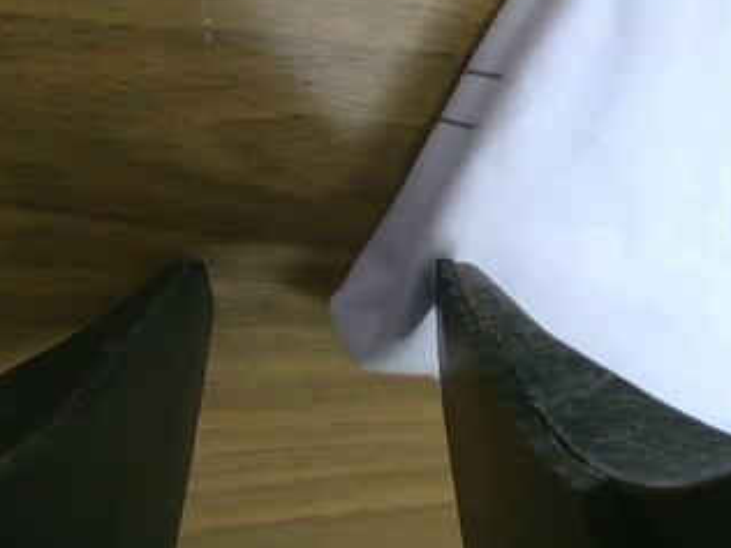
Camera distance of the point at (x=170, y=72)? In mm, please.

129 mm

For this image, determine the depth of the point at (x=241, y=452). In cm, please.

18.1 cm

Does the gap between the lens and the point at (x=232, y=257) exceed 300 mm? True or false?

False

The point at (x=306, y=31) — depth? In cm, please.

13.4 cm

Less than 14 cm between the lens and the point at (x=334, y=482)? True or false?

False

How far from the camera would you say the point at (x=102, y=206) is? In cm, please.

13.7 cm

